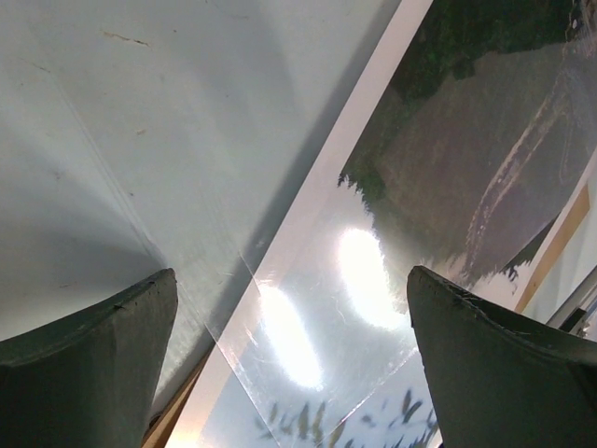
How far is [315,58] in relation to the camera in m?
0.154

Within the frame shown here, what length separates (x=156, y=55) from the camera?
12.0 centimetres

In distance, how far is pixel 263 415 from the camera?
20.6 cm

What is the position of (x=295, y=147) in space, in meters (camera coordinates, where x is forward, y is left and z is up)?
(0.163, 0.001, 0.031)

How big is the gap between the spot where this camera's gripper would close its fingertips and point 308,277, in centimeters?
4.2

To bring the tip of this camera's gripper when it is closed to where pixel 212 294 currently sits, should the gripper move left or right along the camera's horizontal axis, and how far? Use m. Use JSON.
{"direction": "left", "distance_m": 0.031}

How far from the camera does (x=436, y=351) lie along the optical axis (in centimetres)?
11.7

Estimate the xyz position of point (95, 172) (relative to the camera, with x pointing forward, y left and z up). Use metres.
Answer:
(0.121, 0.062, 0.016)

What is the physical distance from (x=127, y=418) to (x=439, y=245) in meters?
0.202

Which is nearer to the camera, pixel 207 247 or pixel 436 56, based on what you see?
pixel 207 247

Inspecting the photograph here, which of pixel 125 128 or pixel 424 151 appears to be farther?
pixel 424 151

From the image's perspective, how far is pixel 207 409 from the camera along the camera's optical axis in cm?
18.0

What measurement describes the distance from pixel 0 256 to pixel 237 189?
0.077 metres

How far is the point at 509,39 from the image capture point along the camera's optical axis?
0.730 ft

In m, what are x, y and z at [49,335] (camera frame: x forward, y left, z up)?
(0.083, 0.052, -0.024)

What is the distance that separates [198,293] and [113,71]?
3.35 inches

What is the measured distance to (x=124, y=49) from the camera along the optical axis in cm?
11.5

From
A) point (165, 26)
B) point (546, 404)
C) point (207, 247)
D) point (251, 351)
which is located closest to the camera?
point (546, 404)

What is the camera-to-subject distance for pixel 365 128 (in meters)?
0.180

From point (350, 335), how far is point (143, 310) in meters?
0.138

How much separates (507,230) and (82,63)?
0.296m

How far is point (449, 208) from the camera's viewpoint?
24.3cm

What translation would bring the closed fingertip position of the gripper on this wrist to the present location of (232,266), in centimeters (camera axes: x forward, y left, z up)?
(1.5, 2.3, 0.2)

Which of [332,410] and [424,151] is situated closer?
[424,151]

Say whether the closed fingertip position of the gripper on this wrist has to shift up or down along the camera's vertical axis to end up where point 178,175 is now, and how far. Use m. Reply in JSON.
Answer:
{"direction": "up", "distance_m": 0.036}

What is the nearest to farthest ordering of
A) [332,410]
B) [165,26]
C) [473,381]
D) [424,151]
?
1. [473,381]
2. [165,26]
3. [424,151]
4. [332,410]
